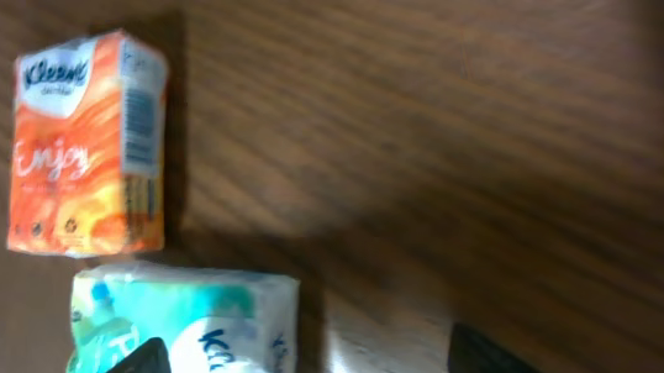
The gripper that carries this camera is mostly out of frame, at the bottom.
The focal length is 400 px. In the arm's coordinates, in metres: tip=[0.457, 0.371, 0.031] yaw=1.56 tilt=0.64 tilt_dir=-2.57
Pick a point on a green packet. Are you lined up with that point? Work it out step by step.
Green packet: pixel (219, 313)
Spot straight below the gripper: (338, 341)
Gap right in the image ~ -0.024 m
Gap up in the image ~ 0.011 m
Image right, in the arm's axes = (cos(yaw), sin(yaw)) = (cos(1.56), sin(1.56)) = (0.011, 1.000)
Image up, in the arm's axes = (-sin(yaw), cos(yaw)) = (-1.000, 0.011)
Move = gap right * image right + gap up * image up = -0.024 * (0.011, 1.000) + 0.011 * (-1.000, 0.011) = (-0.011, -0.024) m
New position = tip + move = (0.457, 0.371) + (-0.011, -0.024) = (0.446, 0.347) m
Length of the move = sqrt((-0.011)**2 + (-0.024)**2) = 0.026 m
Lined up (within 0.02 m)? 0.026 >= 0.02, so no
